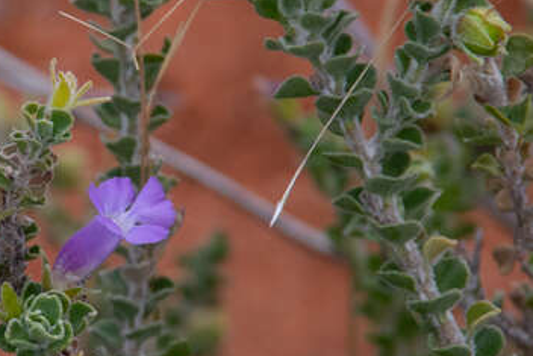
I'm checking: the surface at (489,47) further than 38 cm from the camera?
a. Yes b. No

b

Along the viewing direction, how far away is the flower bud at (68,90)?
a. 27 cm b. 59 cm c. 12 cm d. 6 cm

a

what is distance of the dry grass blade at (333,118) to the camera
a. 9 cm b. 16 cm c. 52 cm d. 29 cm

d

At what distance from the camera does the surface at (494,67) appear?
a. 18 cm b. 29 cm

b

